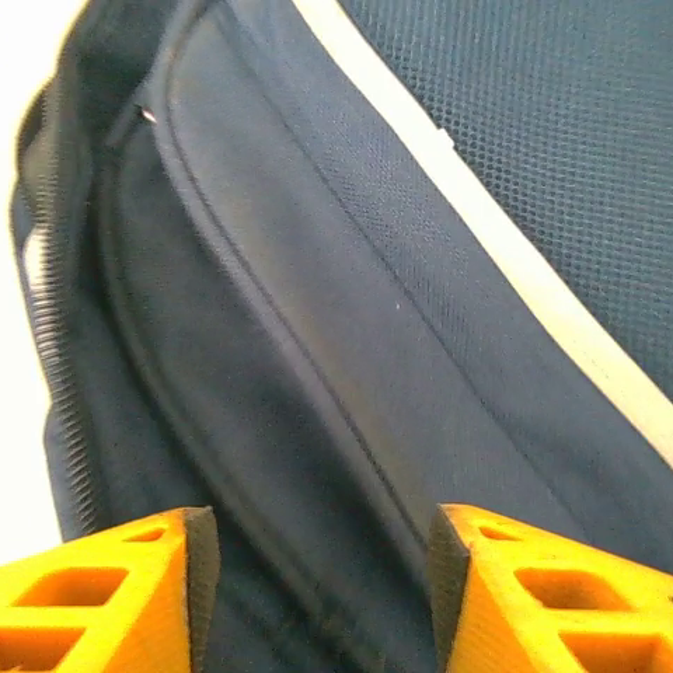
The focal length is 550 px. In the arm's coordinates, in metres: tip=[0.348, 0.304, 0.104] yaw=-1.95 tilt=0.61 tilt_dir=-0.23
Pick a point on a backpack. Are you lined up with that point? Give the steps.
Backpack: at (370, 262)
Going straight down, the gripper lands at: (344, 515)
Error right in the image ~ 0.007 m
Error up in the image ~ 0.055 m
Image right, in the arm's axes = (cos(yaw), sin(yaw)) = (cos(-1.95), sin(-1.95)) = (-0.370, -0.929)
Image up, in the arm's axes = (-sin(yaw), cos(yaw)) = (0.929, -0.370)
Move = error right * image right + error up * image up = 0.007 * (-0.370, -0.929) + 0.055 * (0.929, -0.370) = (0.049, -0.027) m
Target = tip + move = (0.348, 0.304) + (0.049, -0.027) = (0.397, 0.277) m
Length of the move = sqrt(0.049**2 + (-0.027)**2) = 0.056 m
Lined up (within 0.02 m)? 0.056 >= 0.02, so no
